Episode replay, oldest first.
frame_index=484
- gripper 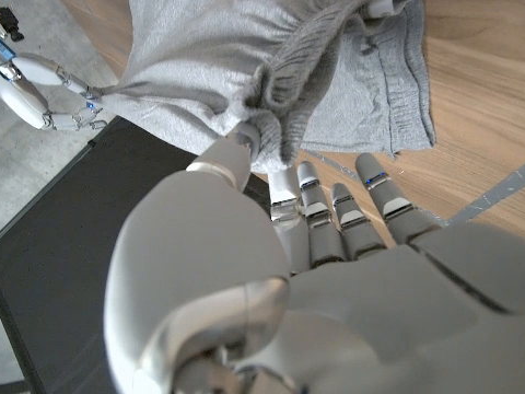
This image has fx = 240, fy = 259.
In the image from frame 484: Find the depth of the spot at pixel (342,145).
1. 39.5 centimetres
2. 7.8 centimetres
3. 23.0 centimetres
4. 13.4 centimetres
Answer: 1
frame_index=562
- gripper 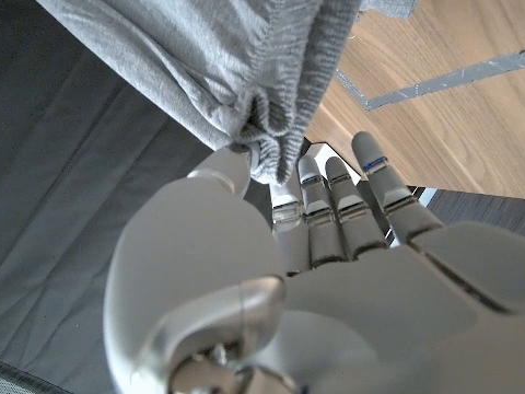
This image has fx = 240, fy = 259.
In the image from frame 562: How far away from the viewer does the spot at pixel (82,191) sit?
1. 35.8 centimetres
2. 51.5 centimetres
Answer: 2
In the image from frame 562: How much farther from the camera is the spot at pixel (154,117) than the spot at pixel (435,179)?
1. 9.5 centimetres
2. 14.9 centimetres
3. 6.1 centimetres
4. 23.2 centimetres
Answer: 1
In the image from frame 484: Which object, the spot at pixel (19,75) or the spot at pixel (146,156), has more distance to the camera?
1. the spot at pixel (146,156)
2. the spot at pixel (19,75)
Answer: 1
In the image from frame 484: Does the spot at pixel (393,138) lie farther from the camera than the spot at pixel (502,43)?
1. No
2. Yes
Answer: 2
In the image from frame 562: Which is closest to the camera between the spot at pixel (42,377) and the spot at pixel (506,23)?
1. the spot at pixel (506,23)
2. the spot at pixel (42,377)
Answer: 1
